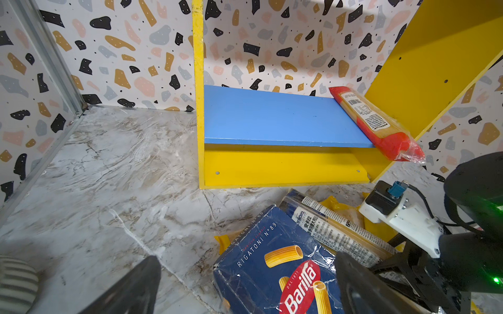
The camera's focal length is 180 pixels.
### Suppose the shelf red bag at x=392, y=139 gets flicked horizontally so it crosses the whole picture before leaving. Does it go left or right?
left

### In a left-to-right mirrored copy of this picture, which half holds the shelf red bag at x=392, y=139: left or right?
left

